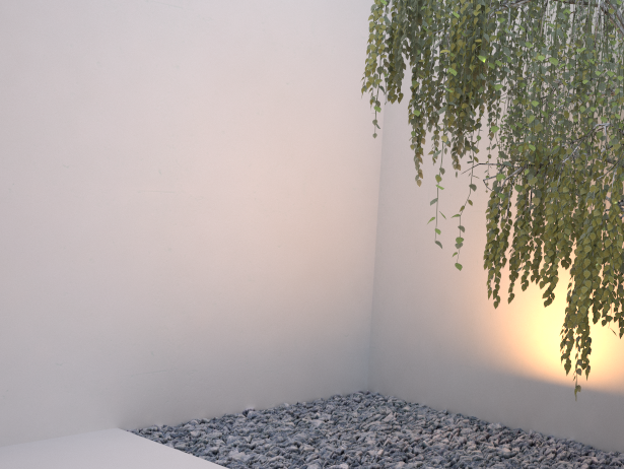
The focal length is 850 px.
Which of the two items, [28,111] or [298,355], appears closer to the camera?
[28,111]

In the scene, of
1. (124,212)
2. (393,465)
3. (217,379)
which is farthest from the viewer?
(217,379)

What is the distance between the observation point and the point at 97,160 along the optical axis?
14.7ft

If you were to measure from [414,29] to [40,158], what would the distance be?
77.7 inches

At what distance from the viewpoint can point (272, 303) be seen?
505 centimetres

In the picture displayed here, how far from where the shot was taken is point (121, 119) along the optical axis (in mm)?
4519

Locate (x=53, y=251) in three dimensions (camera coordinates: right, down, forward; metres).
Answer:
(-1.05, 0.09, 4.39)

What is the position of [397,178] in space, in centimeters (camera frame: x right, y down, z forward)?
(48, -34, 530)

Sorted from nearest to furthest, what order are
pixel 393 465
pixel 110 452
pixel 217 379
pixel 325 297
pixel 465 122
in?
pixel 465 122
pixel 393 465
pixel 110 452
pixel 217 379
pixel 325 297

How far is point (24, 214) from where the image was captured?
14.2 ft

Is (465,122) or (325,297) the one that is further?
(325,297)

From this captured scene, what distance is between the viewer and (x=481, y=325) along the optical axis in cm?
473

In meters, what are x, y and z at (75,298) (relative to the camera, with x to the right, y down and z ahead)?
(-0.99, 0.30, 4.45)

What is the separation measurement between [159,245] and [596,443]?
2.35m

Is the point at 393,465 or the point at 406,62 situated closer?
the point at 393,465

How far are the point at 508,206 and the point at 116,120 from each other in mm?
2321

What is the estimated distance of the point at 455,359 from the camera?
489cm

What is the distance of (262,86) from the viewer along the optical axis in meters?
4.93

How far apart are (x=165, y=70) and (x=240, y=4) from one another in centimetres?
54

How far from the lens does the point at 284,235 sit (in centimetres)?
506

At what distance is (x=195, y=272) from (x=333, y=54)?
1431mm

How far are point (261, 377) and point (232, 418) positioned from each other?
29 cm

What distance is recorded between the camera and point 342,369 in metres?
5.36
